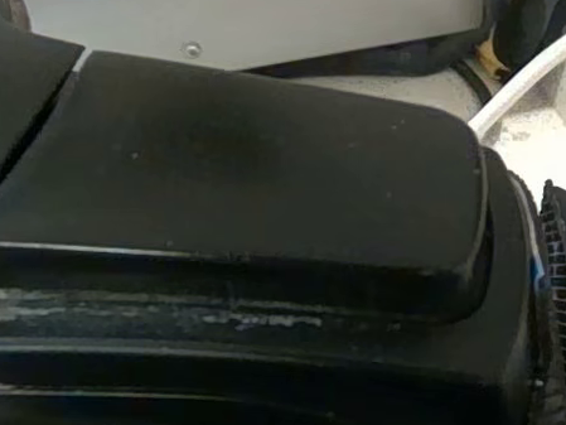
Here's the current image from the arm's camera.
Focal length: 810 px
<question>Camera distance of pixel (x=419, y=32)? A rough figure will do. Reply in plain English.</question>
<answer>Its depth is about 43 cm.</answer>
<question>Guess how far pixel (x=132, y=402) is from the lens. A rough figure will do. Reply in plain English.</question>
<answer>Somewhere near 7 cm.</answer>
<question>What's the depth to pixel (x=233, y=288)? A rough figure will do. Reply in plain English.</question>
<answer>That's 7 cm.</answer>
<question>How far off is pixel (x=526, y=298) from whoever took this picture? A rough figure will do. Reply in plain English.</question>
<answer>That's 7 cm.</answer>
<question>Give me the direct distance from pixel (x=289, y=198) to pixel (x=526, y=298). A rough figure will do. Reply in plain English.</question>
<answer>Looks like 2 cm.</answer>
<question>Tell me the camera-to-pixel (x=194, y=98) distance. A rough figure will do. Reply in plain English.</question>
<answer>Pixel (x=194, y=98) sits about 9 cm away.</answer>
